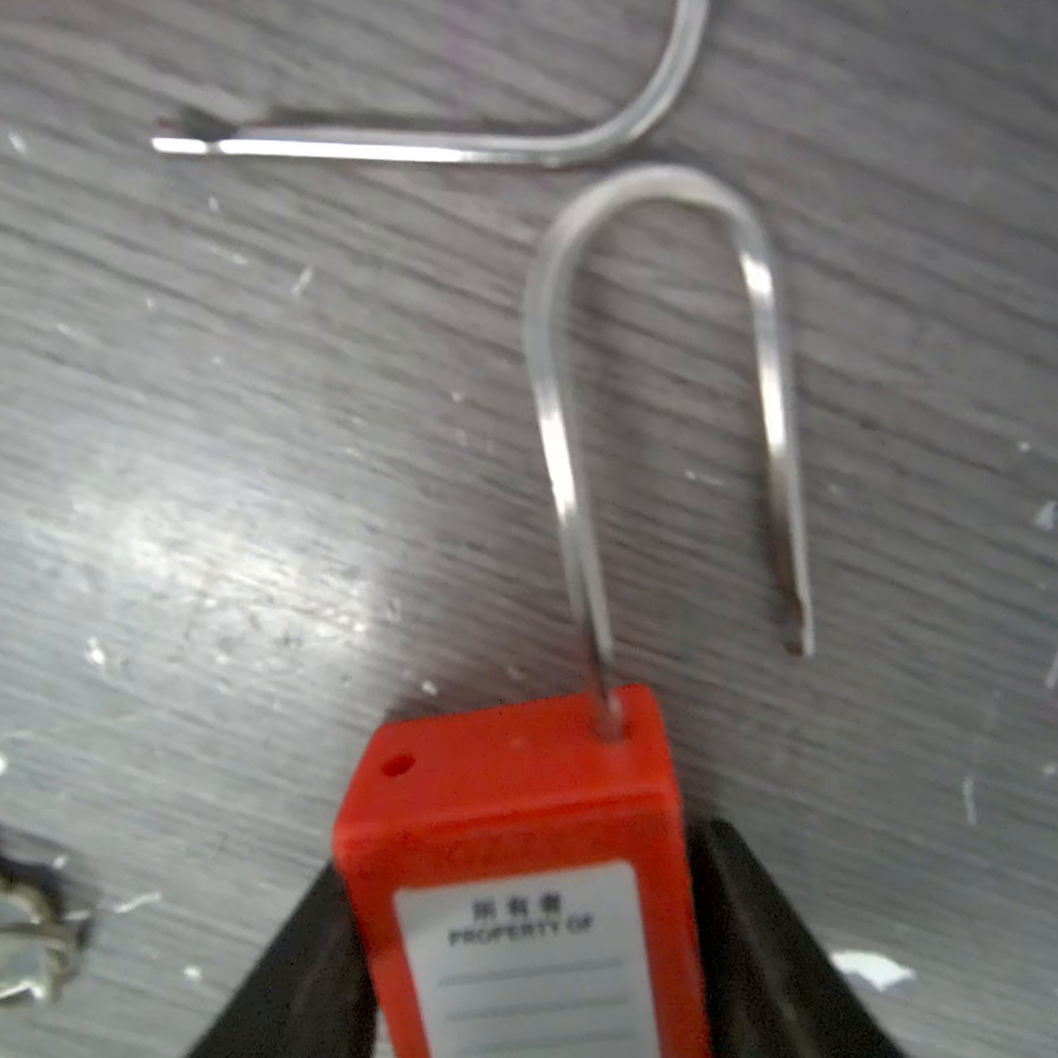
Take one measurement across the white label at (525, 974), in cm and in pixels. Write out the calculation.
Actual size ≈ 2.6 cm
Edge pixels: (416, 989), (647, 958)
Size in pixels = √((647 - 416)² + (989 - 958)²) = 233 px
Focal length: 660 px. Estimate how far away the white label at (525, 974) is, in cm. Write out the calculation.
Distance = focal length · actual size / size in pixels = 660 · 2.6 / 233 = 7.4 cm
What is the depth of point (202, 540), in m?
0.09
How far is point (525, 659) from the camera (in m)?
0.09
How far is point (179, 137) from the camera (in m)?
0.07
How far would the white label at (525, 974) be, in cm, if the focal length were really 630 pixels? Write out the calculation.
Distance = focal length · actual size / size in pixels = 630 · 2.6 / 233 = 7.0 cm
